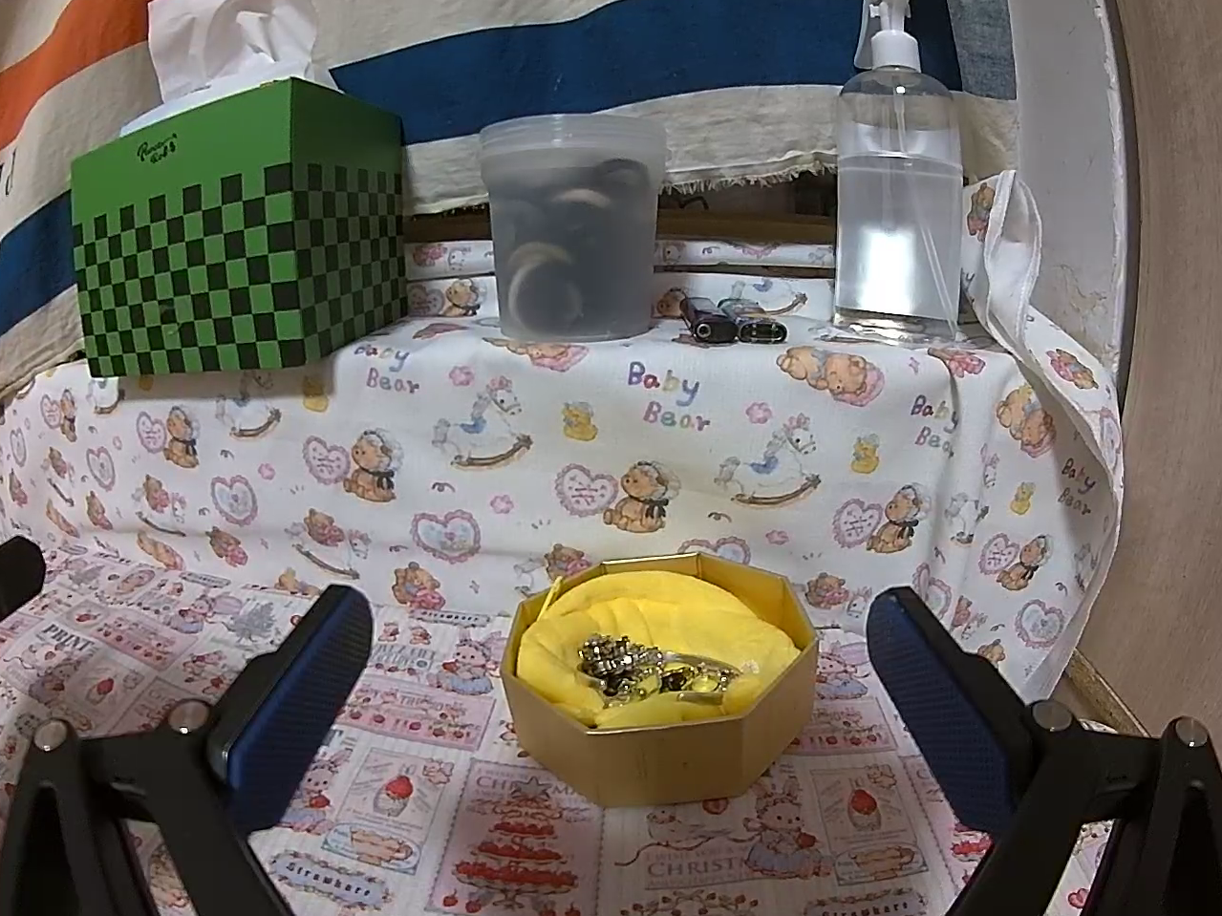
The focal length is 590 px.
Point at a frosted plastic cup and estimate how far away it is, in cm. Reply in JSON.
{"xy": [575, 187], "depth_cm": 24.4}
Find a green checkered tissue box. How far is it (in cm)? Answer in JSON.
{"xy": [235, 230], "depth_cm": 21.2}
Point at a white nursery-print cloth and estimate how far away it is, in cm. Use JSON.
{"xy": [787, 898], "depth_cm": 13.2}
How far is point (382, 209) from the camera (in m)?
0.30
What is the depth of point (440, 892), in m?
0.14
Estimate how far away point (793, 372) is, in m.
0.24
